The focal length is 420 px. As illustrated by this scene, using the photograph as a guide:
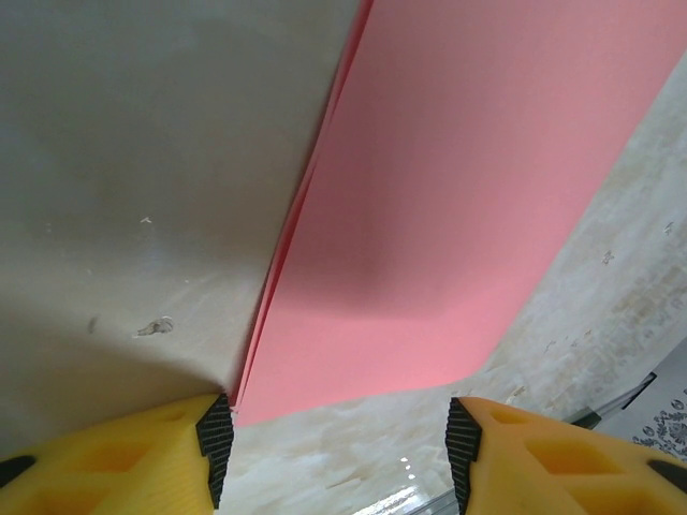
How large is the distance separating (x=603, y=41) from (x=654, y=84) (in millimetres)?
36

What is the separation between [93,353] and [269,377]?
0.040 meters

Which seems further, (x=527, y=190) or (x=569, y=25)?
(x=527, y=190)

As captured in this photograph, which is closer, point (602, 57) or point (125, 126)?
point (125, 126)

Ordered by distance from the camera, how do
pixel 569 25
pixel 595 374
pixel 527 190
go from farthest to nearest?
1. pixel 595 374
2. pixel 527 190
3. pixel 569 25

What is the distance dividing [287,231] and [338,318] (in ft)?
0.103

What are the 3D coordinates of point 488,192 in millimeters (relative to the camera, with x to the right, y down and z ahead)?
(37, -16, 101)

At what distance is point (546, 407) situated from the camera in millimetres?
303

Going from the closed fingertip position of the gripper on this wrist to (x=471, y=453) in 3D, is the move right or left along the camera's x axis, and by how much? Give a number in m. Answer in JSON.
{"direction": "right", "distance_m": 0.025}

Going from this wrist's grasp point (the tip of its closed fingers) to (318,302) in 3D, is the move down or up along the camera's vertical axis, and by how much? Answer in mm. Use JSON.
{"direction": "up", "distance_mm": 25}

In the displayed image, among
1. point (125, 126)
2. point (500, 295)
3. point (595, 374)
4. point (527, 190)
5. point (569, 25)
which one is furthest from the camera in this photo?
point (595, 374)

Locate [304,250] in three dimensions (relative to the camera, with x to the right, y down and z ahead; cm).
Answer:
(-0.6, -0.2, 8.0)

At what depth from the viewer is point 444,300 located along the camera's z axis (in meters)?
0.121

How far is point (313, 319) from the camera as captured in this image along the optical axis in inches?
3.70

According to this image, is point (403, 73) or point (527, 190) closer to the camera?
point (403, 73)

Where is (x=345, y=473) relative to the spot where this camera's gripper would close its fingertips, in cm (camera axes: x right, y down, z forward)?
(0.3, 4.8, 6.9)

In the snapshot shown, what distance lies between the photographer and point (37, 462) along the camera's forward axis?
6.3 cm

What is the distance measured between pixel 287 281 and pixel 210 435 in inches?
1.31

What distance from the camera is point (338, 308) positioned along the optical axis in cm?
9.6

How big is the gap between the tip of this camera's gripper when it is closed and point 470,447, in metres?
0.028

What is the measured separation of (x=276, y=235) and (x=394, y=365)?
0.071 m

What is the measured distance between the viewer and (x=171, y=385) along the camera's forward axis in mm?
82

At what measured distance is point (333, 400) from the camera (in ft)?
0.398

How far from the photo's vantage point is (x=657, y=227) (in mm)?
190

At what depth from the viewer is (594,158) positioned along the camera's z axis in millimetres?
119

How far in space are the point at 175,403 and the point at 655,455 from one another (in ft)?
0.277

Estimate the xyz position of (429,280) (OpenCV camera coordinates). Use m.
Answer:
(0.024, 0.005, 0.110)
